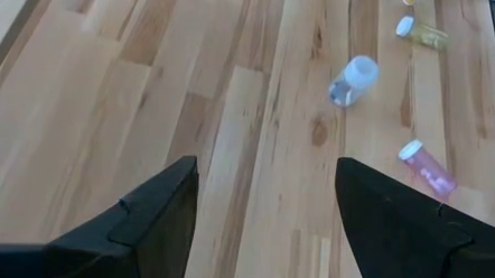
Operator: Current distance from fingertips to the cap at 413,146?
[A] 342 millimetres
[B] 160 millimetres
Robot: [A] 342 millimetres
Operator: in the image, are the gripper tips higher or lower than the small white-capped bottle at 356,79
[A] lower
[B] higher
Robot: [A] lower
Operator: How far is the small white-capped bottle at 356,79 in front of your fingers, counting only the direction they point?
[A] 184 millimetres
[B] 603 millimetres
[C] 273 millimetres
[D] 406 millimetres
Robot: [C] 273 millimetres
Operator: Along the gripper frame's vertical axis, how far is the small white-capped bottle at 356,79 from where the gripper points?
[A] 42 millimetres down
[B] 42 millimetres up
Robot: [A] 42 millimetres down
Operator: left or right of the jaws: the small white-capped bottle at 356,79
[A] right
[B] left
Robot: [A] right
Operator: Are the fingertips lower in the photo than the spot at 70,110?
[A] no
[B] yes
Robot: [B] yes
